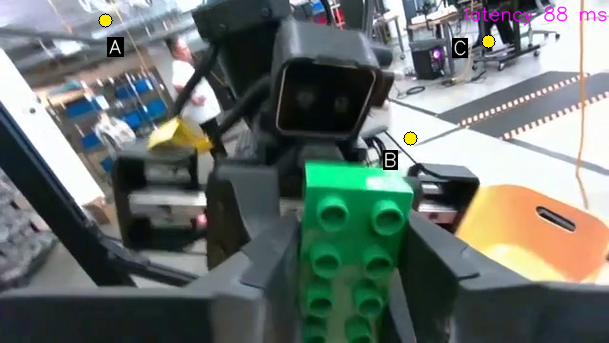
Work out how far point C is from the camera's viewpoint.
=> 4.59m
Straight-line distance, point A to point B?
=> 4.30m
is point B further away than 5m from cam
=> no
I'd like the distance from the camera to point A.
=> 4.13m
